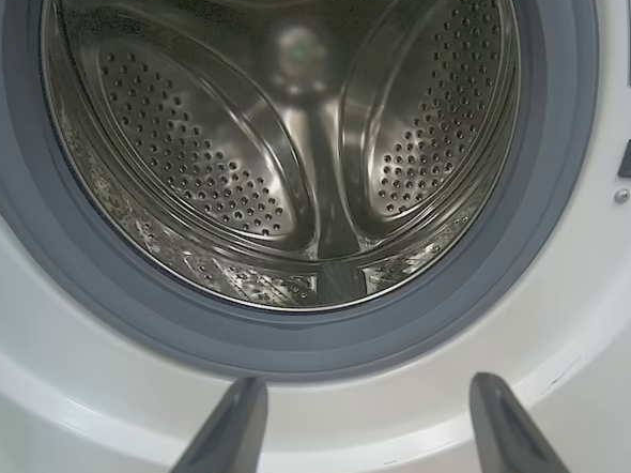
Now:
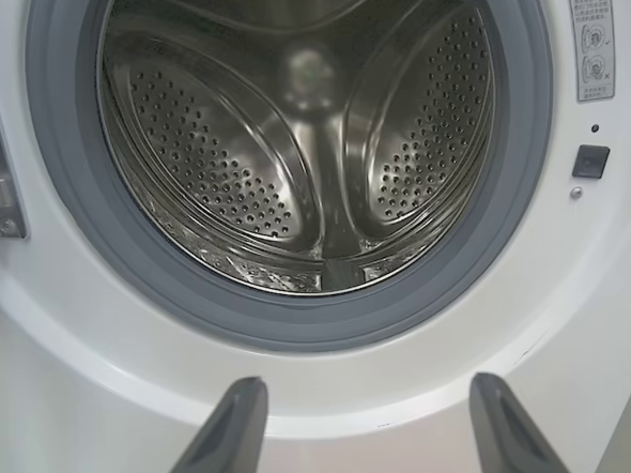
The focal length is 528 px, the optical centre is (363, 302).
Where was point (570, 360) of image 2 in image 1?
[606, 387]
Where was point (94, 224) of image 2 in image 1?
[40, 241]
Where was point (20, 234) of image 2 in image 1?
out of view
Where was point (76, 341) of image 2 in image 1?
[29, 376]
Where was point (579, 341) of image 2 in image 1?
[617, 367]
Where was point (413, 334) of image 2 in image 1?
[424, 359]
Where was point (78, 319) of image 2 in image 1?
[30, 350]
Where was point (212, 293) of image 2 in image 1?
[188, 317]
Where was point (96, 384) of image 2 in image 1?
[55, 425]
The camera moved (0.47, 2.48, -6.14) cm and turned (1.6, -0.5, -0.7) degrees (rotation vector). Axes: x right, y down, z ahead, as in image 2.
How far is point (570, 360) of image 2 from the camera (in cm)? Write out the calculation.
In image 1: (606, 387)
Lens distortion: small
Without the rotation = (606, 387) rotated by (-1.6, 0.5, 0.7) degrees = (612, 406)
Disparity in y = 406 − 360 = 46 px
Pixels from centre = 406 − 302 = 104 px
Depth = (focal length × move down − pixels from centre × move ahead) / disparity = (528 × 2.48 − 104 × (-6.14)) / 46 = (1309.44 − (-638.56)) / 46 = 1948 / 46 = 42.3 cm
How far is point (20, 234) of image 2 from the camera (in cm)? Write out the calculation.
In image 1: out of view, so can't triangulate
Estimated depth ≈ 35.0 cm
